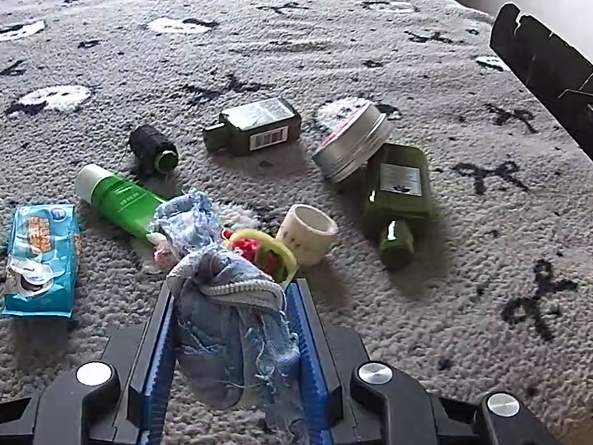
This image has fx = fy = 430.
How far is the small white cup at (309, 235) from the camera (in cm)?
27.9
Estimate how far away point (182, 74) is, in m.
0.467
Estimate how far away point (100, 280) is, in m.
0.255
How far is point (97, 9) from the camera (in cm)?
62.8
